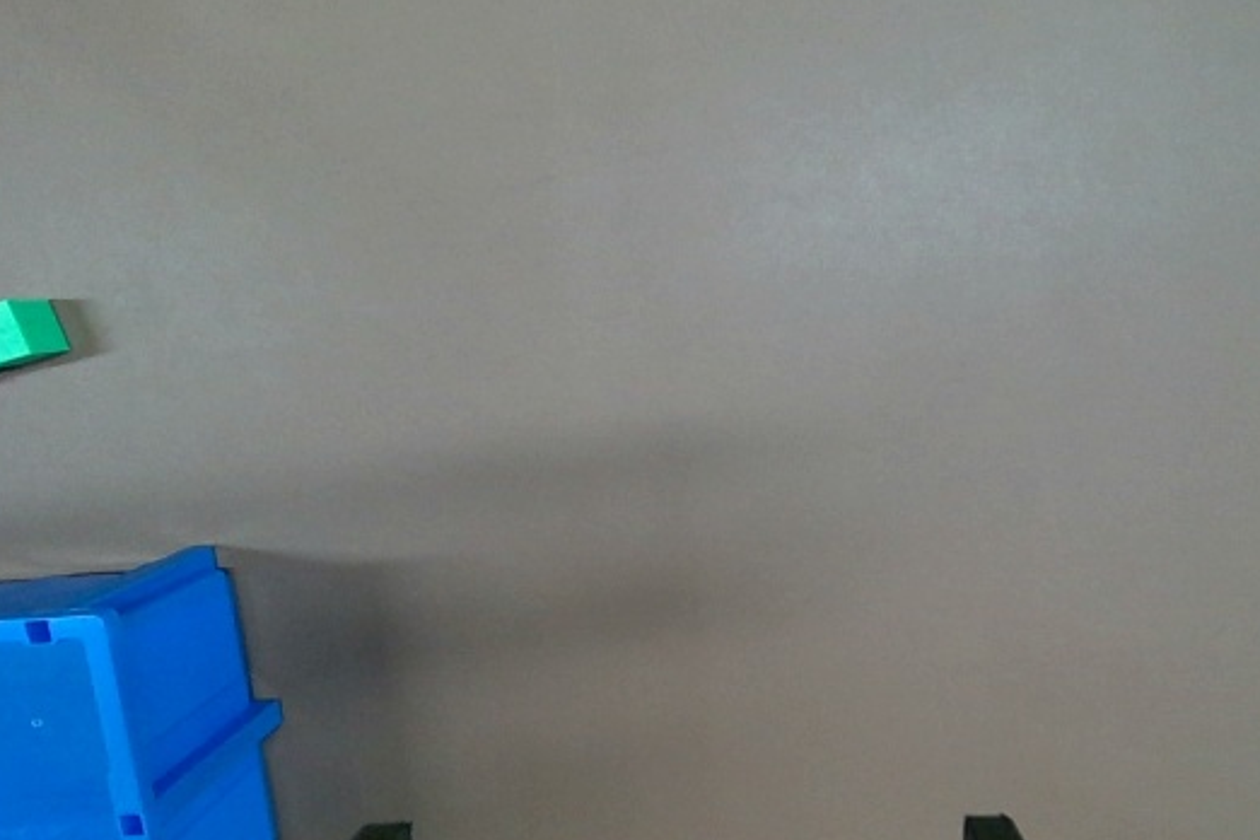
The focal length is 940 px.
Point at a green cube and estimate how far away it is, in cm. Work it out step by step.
Position in the image: (13, 329)
Endpoints: (21, 300), (21, 363)
Size in pixels = 363 − 300 = 63 px
Physical size ≈ 3.9 cm
Depth = focal length × physical size ÷ size in pixels = 940 × 3.9 ÷ 63 = 58.2 cm
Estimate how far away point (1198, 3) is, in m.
0.547
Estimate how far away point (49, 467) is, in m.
0.631
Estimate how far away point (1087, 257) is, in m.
0.581
